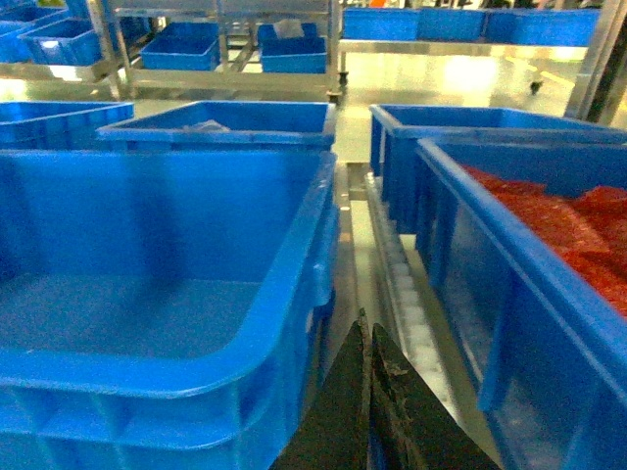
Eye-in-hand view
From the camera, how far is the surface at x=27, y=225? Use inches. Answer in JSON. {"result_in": 19.0}
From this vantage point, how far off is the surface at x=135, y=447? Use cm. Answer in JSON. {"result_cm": 12.9}
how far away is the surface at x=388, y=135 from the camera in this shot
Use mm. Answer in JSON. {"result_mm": 687}
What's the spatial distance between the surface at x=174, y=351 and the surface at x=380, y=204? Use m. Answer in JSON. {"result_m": 0.498}
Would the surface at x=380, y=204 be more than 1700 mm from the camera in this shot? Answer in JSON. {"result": false}
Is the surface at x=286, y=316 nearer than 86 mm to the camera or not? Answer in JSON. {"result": false}
